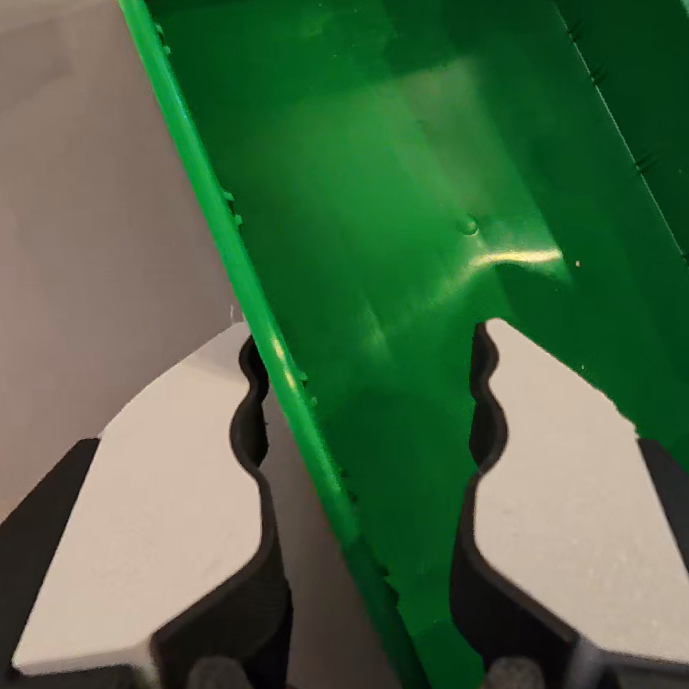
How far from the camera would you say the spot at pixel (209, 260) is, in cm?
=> ~21.1 centimetres
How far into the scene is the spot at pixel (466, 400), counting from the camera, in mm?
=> ~210 millimetres
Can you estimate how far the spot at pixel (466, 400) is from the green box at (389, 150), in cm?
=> ~10.4 centimetres
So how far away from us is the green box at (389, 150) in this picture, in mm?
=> ~229 millimetres
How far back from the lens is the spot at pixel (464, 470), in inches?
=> ~8.0 inches
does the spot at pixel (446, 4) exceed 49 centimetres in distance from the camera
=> no
